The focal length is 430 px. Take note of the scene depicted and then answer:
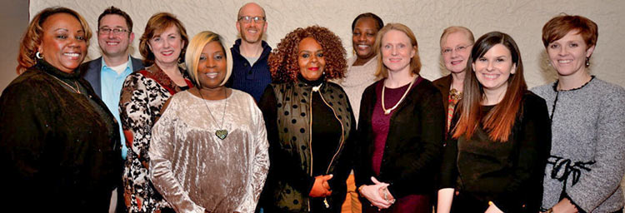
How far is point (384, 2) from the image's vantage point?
489 cm

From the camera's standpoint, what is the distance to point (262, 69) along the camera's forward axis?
3.31 m

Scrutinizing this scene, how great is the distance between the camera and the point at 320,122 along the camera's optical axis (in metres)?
2.69

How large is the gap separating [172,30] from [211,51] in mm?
591

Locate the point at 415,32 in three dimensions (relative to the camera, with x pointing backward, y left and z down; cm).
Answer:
(-494, -119, -85)

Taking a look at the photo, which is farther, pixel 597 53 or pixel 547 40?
pixel 597 53

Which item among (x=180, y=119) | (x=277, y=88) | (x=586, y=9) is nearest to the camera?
(x=180, y=119)

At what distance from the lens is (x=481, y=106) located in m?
2.34

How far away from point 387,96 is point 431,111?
0.29m

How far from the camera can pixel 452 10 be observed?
16.1 feet

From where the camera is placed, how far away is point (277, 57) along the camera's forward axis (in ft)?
9.57

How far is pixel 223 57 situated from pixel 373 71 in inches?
53.1

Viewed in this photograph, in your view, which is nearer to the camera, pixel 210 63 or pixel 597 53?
pixel 210 63

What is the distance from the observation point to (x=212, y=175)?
2324 millimetres

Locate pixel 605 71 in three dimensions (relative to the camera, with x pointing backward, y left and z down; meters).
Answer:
(-4.86, -3.33, -0.40)

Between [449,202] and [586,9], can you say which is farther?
[586,9]

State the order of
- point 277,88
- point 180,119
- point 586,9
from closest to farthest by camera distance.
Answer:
point 180,119 < point 277,88 < point 586,9

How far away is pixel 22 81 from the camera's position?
1.94 metres

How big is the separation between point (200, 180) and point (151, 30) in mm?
1096

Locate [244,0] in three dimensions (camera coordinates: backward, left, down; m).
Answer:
(-4.86, 0.77, -1.21)

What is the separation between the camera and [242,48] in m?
3.47

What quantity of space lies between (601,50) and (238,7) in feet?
13.6

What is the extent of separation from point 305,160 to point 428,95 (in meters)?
0.84
